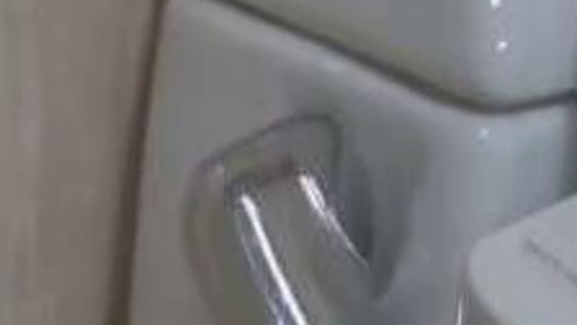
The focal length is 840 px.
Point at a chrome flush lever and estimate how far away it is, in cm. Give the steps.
Position in the image: (289, 287)
Endpoints: (217, 314), (374, 273)
Size in the image = sqrt((374 - 217)**2 + (314 - 273)**2) = 162 px
Real size ~ 5.0 cm
Distance from the camera = focal length * real size / size in the image = 840 * 5.0 / 162 = 25.9 cm
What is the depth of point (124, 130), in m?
0.384
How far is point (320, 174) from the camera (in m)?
0.273
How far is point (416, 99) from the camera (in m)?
0.252
